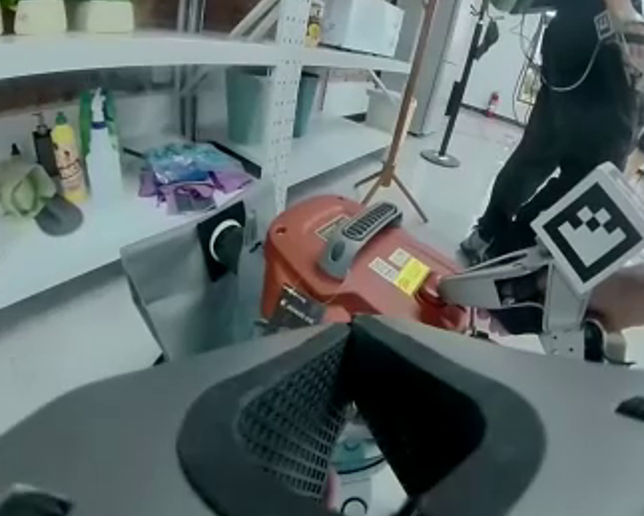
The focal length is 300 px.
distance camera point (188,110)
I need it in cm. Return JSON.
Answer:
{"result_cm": 110.4}
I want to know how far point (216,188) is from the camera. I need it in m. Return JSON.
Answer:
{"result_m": 0.841}
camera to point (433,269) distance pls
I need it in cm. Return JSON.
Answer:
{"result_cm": 36.5}
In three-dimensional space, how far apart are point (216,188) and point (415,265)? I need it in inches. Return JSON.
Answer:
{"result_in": 26.4}
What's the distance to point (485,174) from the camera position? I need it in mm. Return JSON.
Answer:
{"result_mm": 1887}
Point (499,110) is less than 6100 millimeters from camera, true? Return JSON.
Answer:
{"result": true}
